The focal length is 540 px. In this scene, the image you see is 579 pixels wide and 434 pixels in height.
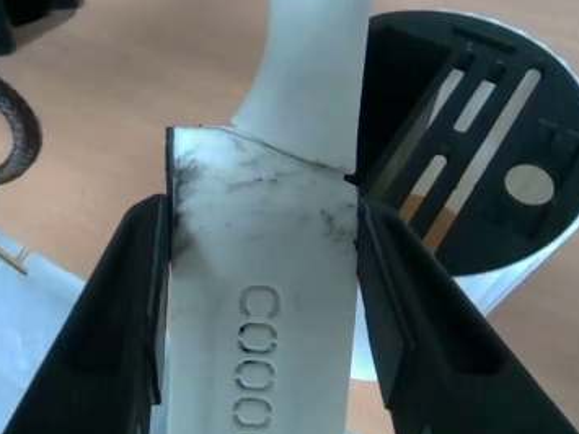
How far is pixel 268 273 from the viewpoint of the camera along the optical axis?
0.427ft

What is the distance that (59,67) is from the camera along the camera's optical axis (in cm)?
57.8

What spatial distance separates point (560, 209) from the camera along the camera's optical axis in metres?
0.234

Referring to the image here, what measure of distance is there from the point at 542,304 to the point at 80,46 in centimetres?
53.1

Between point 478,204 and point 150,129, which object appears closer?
point 478,204

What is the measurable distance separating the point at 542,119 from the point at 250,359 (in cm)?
18.8

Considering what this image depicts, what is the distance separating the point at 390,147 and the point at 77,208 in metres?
0.340

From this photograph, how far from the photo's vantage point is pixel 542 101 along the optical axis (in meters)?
0.254

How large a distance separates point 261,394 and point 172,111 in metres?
0.441

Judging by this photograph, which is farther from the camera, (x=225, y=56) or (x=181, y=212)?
(x=225, y=56)

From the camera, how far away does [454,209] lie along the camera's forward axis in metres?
0.237

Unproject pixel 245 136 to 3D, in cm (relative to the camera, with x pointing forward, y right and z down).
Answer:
(13.0, -1.1, -2.0)

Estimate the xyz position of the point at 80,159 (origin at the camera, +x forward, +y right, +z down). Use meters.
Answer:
(0.510, -0.209, -0.058)

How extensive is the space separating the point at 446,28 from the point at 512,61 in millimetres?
35

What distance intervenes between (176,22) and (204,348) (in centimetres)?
54.8

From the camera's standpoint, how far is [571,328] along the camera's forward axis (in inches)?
16.12

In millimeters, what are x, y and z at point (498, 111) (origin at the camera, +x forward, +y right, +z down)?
(255, 93, -48)

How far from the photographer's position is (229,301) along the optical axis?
0.129 metres

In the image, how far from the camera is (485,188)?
24.1cm

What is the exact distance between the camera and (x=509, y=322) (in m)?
0.412

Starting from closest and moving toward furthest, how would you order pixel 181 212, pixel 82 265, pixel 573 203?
pixel 181 212, pixel 573 203, pixel 82 265

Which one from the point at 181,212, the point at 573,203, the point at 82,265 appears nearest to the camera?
the point at 181,212
